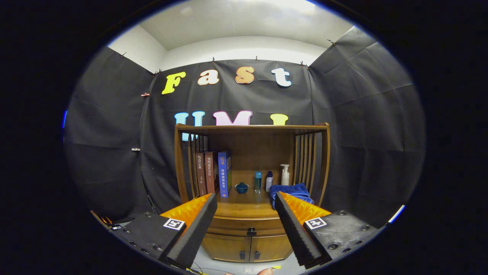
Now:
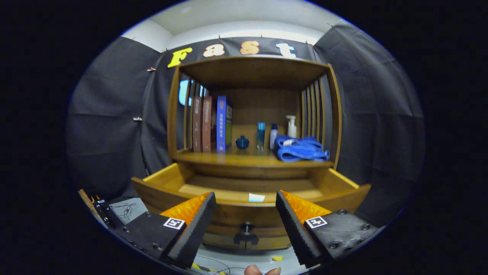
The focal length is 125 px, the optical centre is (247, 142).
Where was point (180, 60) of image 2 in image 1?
[174, 87]
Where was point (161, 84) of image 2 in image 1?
[157, 113]
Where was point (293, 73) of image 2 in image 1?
[289, 131]
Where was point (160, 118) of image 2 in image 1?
[158, 150]
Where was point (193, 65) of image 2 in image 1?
[192, 129]
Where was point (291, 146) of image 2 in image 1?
hidden
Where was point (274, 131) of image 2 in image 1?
[269, 178]
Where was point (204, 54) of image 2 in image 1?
[198, 81]
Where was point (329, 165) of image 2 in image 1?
hidden
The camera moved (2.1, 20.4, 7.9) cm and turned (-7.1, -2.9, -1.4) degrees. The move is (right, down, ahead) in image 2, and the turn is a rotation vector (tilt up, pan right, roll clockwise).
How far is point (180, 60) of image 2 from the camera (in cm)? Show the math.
Same point in image 1: (174, 87)
Lens distortion: too large to triangulate
Depth ≈ 92.4 cm
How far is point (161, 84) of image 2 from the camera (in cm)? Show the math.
Same point in image 1: (157, 113)
Lens distortion: too large to triangulate
Depth ≈ 95.1 cm
